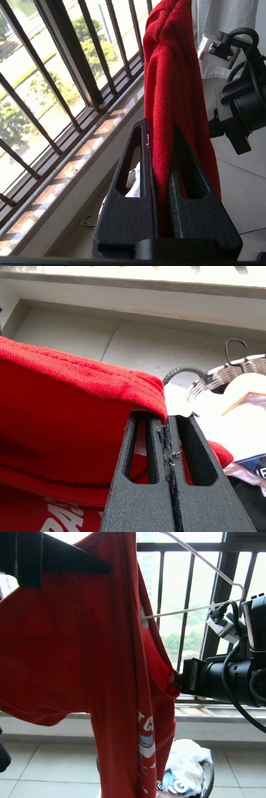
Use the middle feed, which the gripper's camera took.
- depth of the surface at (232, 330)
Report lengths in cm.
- approximately 96 cm
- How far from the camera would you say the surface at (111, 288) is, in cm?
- approximately 104 cm
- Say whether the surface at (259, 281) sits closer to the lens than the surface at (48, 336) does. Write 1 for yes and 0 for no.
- 1
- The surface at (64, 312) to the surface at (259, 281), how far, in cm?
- approximately 95 cm
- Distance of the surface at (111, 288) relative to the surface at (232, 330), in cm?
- approximately 43 cm
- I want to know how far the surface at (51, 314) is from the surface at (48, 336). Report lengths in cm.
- approximately 13 cm
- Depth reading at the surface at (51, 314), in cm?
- approximately 148 cm
